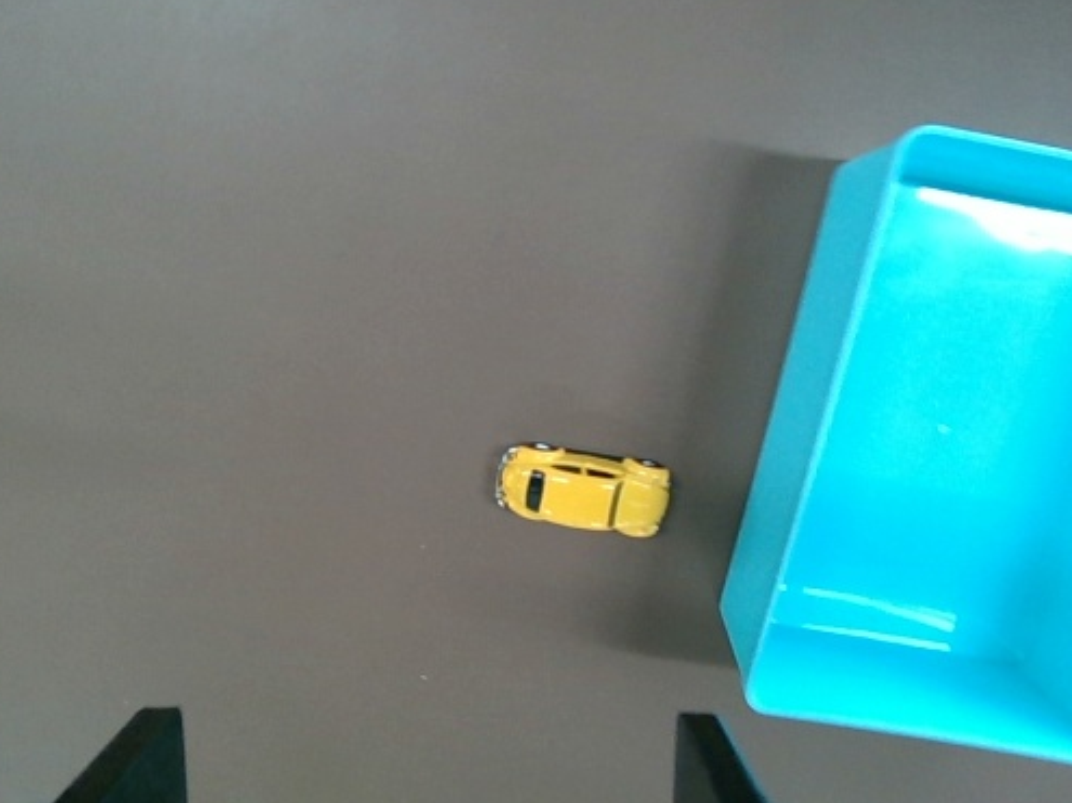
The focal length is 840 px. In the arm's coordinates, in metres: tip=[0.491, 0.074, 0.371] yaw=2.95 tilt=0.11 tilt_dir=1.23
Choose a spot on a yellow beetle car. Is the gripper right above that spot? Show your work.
Yellow beetle car: at (546, 483)
Where the gripper would land: (478, 391)
Offset right in the picture: about 0.041 m
Offset up in the picture: about -0.050 m
Picture right, in the arm's axes = (cos(yaw), sin(yaw)) = (cos(2.95), sin(2.95)) = (-0.982, 0.190)
Picture up, in the arm's axes = (-sin(yaw), cos(yaw)) = (-0.190, -0.982)
Move = offset right * picture right + offset up * picture up = 0.041 * (-0.982, 0.190) + (-0.050) * (-0.190, -0.982) = (-0.031, 0.057) m
New position = tip + move = (0.491, 0.074) + (-0.031, 0.057) = (0.460, 0.131) m
Length of the move = sqrt((-0.031)^2 + 0.057^2) = 0.065 m
Lined up (within 0.02 m)? 0.065 >= 0.02, so no
